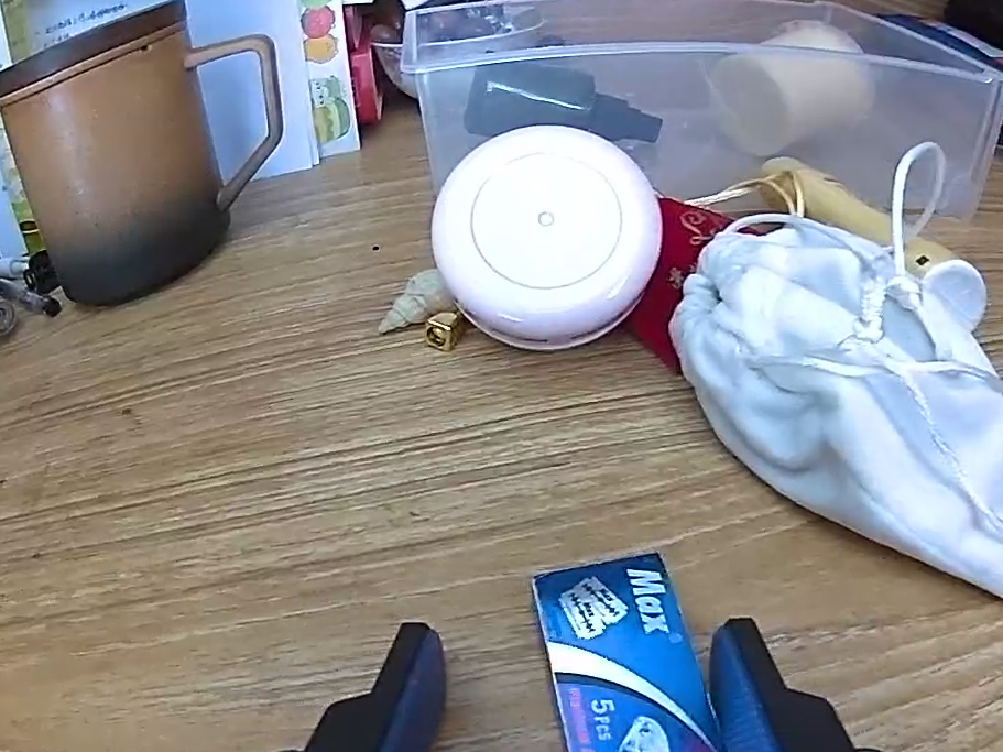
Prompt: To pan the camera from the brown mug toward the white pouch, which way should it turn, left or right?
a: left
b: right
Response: b

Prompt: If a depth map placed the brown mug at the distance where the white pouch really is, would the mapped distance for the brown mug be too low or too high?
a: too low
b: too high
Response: a

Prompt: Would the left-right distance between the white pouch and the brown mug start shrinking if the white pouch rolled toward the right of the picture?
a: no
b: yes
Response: a

